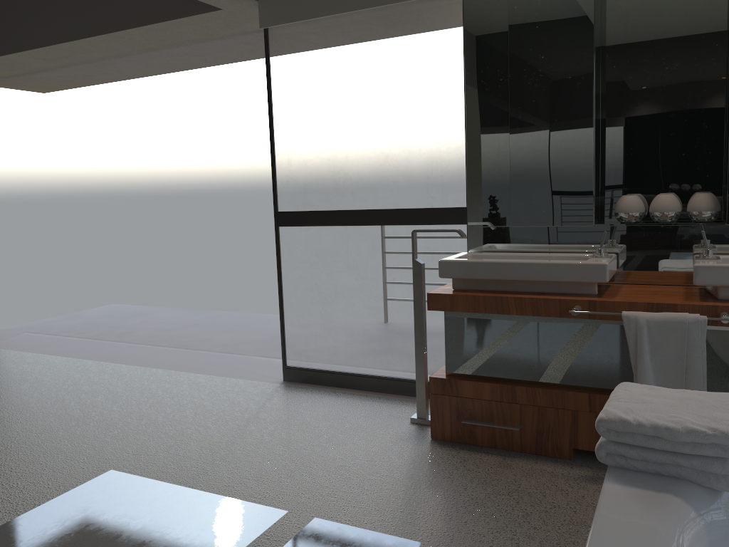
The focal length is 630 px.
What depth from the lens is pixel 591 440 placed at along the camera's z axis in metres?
2.67

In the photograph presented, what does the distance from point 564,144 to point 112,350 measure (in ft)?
12.6

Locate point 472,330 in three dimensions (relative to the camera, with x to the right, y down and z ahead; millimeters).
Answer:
(497, 293, 2906)

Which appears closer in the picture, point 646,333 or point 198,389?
point 646,333

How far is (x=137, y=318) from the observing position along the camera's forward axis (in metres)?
6.37

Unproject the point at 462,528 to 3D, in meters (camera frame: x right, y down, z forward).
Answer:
(0.34, 0.92, 2.21)

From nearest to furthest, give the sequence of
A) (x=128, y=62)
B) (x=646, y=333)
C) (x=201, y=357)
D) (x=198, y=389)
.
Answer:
(x=646, y=333) → (x=198, y=389) → (x=201, y=357) → (x=128, y=62)

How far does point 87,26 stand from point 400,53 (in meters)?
2.95

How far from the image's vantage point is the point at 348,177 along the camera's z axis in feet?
21.0

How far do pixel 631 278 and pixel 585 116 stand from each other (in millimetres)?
785

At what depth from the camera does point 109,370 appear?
14.6ft

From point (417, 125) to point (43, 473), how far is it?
4315 mm

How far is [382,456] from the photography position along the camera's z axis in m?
2.84

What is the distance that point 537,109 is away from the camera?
3036mm

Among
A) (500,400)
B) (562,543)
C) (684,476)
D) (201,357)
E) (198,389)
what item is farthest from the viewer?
(201,357)

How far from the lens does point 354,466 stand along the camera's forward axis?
275 centimetres

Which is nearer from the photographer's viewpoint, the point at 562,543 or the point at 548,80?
the point at 562,543

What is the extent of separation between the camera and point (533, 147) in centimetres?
307

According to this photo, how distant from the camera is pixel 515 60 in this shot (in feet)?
10.0

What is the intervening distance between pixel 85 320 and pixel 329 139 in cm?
307

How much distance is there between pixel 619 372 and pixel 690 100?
1.34 metres

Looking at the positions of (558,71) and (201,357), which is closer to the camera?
(558,71)

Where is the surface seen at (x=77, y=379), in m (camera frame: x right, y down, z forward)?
(-1.94, 0.76, 4.27)
